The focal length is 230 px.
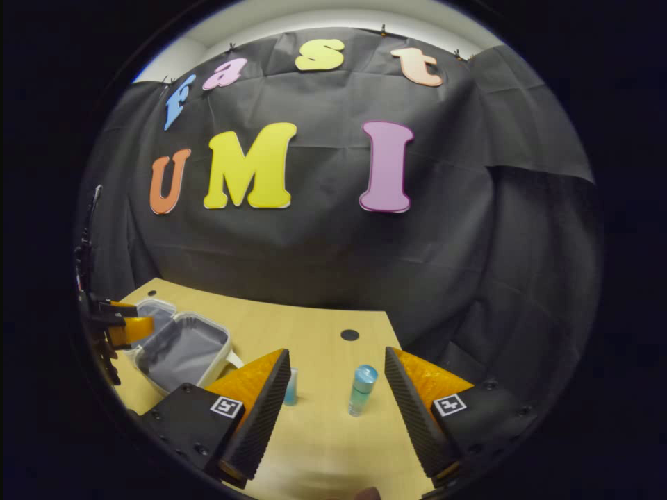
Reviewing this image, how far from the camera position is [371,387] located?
0.858 feet

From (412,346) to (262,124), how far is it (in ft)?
3.898

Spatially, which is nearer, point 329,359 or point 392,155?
point 329,359

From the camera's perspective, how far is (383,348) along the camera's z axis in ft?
1.768

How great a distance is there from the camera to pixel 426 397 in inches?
2.86

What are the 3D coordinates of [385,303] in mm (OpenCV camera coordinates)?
(193, 225, 767)

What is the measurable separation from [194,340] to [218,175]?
24.74 inches

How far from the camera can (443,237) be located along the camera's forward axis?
72.4cm

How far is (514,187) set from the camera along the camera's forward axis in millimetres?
636

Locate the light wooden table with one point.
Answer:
(315, 444)

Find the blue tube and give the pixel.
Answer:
(290,387)

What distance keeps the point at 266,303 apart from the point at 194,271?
352mm

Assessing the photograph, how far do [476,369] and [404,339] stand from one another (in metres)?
0.424

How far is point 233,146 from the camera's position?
0.646 meters

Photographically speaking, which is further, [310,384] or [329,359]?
[329,359]

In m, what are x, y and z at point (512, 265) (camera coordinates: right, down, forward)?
(0.716, 0.067, 0.658)

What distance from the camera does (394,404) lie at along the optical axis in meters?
0.332

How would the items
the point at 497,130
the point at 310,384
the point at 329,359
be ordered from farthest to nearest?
the point at 497,130 > the point at 329,359 > the point at 310,384

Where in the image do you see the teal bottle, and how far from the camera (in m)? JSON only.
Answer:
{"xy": [362, 389], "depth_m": 0.264}

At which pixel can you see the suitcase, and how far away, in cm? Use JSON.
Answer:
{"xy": [184, 351], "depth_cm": 44.0}

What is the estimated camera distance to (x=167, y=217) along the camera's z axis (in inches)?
28.69
